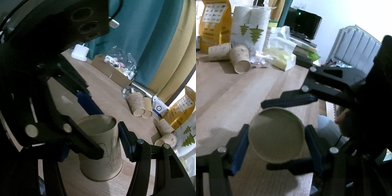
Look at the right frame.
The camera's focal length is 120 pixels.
| object width the brown paper cup at pixel (x=277, y=135) | 5.1 cm |
| measured depth of the wooden table at pixel (x=201, y=112) | 20.9 cm |
| distance from camera to the brown paper cup at pixel (x=277, y=135) | 10.2 cm |
| range to the yellow bag at pixel (x=216, y=23) | 33.6 cm |
